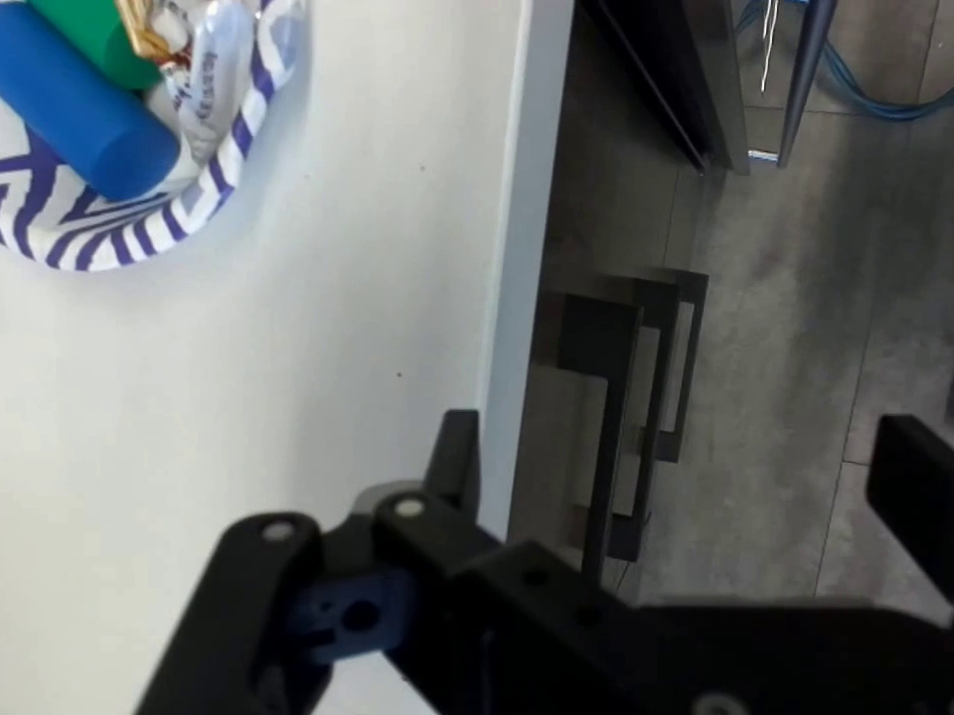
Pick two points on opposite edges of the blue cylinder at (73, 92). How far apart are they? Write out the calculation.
Physical span ~ 2.7 cm
Endpoints: (35, 133), (95, 70)
Apparent span = sqrt((95 - 35)**2 + (133 - 70)**2) = 87 px
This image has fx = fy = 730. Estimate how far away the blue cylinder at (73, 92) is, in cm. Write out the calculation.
Depth = focal length * physical span / apparent span = 730 * 2.7 / 87 = 22.7 cm
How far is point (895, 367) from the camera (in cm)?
99.4
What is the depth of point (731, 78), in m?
0.43
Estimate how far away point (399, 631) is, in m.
0.12
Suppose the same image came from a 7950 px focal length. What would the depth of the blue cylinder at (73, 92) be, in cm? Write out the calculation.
Depth = focal length * physical span / apparent span = 7950 * 2.7 / 87 = 246.7 cm
